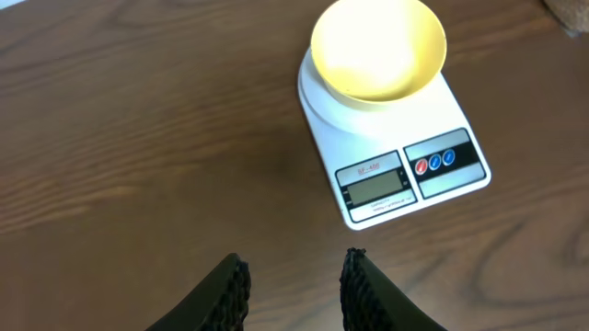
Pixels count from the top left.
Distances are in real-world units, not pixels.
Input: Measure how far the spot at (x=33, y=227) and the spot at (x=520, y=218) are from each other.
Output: 519 millimeters
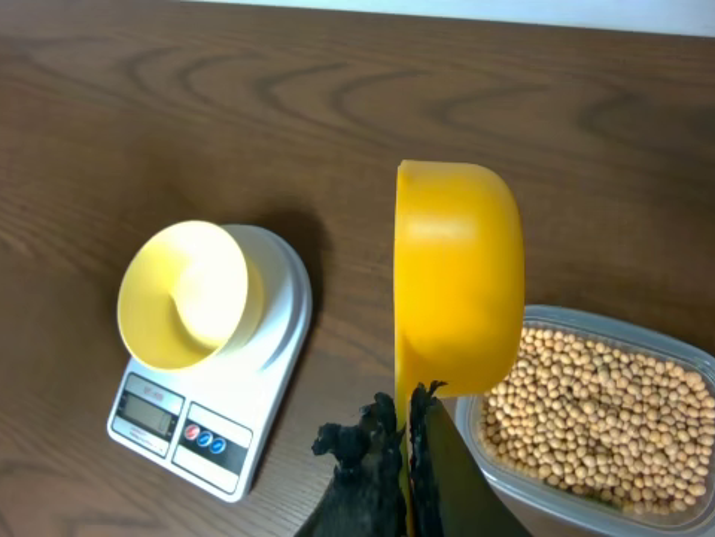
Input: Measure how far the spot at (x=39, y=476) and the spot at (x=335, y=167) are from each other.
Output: 409 millimeters
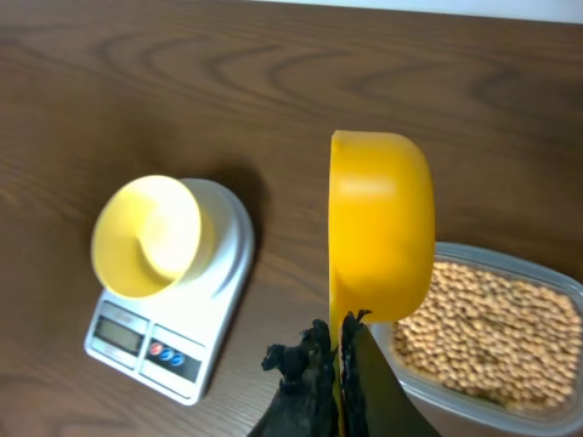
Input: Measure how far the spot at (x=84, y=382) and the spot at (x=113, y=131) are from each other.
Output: 313 millimeters
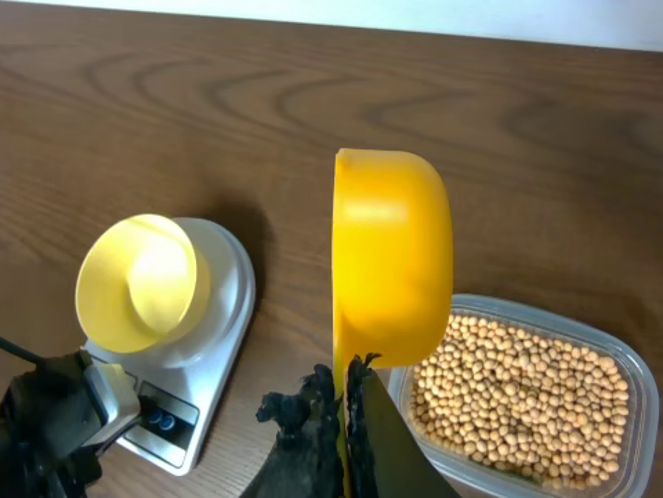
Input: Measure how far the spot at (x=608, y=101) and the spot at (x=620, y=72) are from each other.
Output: 33 millimeters
